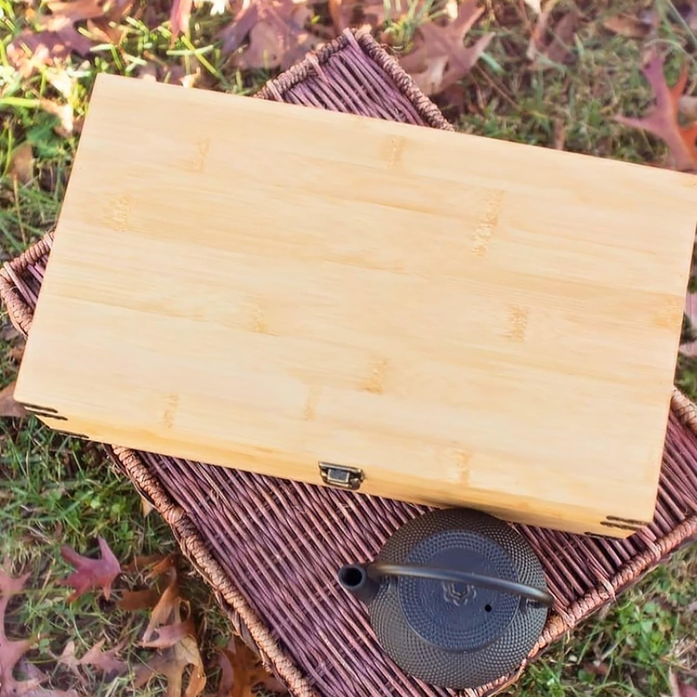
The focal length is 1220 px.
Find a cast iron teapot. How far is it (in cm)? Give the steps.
Pixel: (454, 596)
Edges: (338, 571), (546, 617)
Span in pixels = √((546 - 338)² + (617 - 571)²) = 213 px
Physical span ≈ 14.1 cm
Distance from the camera = focal length · physical span / span in pixels = 1220 · 14.1 / 213 = 80.8 cm
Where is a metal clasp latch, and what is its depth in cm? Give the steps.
Pixel: (341, 475)
Edges: (319, 471), (362, 480)
Span in pixels = √((362 - 319)² + (480 - 471)²) = 44 px
Physical span ≈ 3.0 cm
Distance from the camera = focal length · physical span / span in pixels = 1220 · 3.0 / 44 = 83.2 cm
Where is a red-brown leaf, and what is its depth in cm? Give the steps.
Pixel: (90, 571)
Edges: (59, 581), (118, 564)
Span in pixels = √((118 - 59)² + (581 - 564)²) = 61 px
Physical span ≈ 5.5 cm
Distance from the camera = focal length · physical span / span in pixels = 1220 · 5.5 / 61 = 110.0 cm
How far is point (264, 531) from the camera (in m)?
0.949
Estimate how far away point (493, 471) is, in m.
0.824
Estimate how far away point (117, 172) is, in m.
0.861
